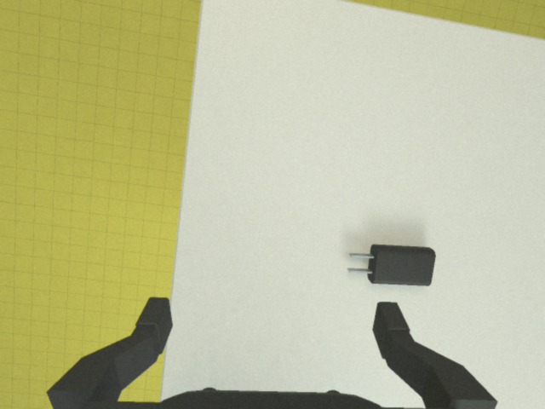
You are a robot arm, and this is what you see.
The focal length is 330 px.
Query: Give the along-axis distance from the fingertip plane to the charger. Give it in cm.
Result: 10.6 cm
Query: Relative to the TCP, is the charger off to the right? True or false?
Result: true
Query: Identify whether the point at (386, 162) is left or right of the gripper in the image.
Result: right
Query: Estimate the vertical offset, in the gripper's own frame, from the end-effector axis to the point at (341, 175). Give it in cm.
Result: up by 1.7 cm
